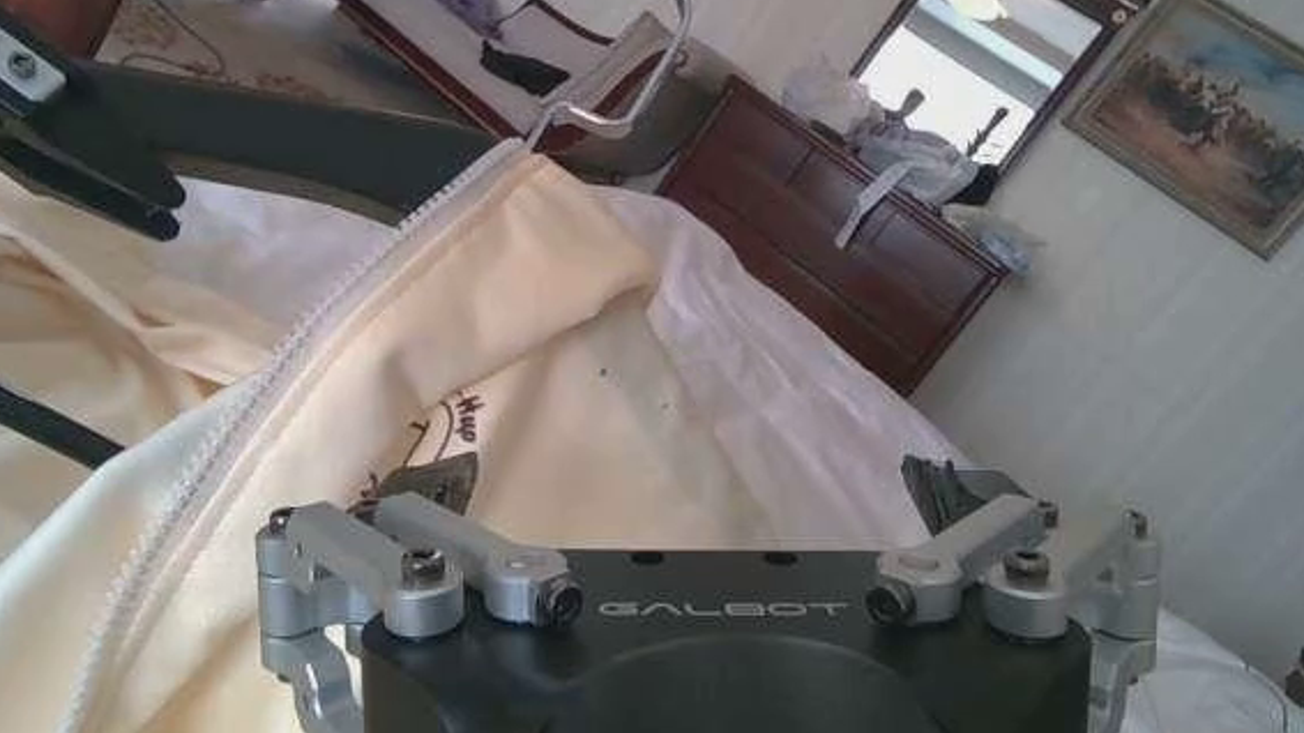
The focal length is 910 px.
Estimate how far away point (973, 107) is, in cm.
337.0
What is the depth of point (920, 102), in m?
3.445
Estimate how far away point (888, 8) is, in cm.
353.9
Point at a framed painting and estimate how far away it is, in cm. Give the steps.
Location: (1224, 114)
Endpoints: (1176, 199), (1284, 39)
Size in pixels = sqrt((1284 - 1176)**2 + (199 - 39)**2) = 193 px
True size ~ 62.3 cm
Distance from the camera = focal length * true size / size in pixels = 910 * 62.3 / 193 = 293.7 cm
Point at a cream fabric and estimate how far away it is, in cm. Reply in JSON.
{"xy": [42, 293], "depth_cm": 50.1}
